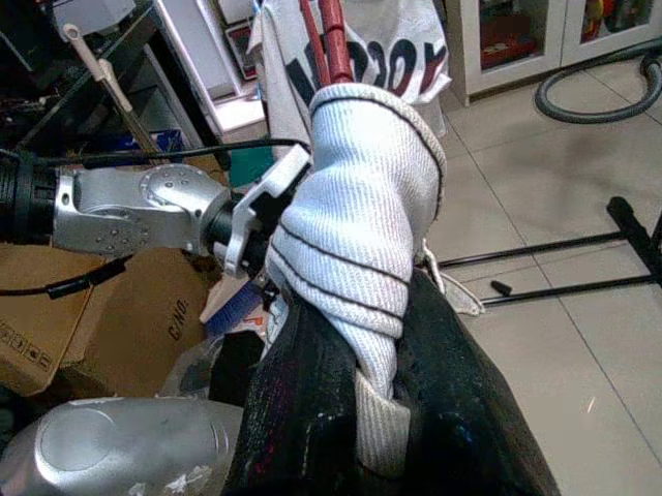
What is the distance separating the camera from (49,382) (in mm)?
753

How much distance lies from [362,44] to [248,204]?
575mm

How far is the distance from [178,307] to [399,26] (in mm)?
838

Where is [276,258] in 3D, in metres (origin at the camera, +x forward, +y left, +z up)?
(0.081, 0.011, -0.003)

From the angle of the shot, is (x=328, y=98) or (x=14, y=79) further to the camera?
(x=14, y=79)

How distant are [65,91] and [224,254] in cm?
89.2

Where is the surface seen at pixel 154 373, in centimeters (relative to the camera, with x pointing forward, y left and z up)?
(93.9, 39.9, -29.1)

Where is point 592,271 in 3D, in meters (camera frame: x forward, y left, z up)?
(1.029, -0.646, -0.065)

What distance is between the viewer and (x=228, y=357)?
1.011m

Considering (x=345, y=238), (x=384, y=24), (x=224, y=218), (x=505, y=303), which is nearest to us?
(x=345, y=238)

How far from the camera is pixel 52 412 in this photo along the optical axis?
33.8cm

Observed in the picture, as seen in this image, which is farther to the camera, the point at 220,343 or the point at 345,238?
the point at 220,343

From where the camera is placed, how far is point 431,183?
8.2cm

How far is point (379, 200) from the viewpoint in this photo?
2.75 inches

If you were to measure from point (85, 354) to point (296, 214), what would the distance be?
0.879 metres

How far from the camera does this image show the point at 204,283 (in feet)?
4.112

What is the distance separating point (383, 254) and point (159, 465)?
39.6cm

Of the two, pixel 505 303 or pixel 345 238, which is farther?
pixel 505 303

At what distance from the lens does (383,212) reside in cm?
6.9

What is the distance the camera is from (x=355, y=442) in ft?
0.181

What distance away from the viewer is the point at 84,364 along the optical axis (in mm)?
790

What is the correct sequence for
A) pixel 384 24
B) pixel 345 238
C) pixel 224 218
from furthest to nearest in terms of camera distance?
pixel 384 24 > pixel 224 218 > pixel 345 238
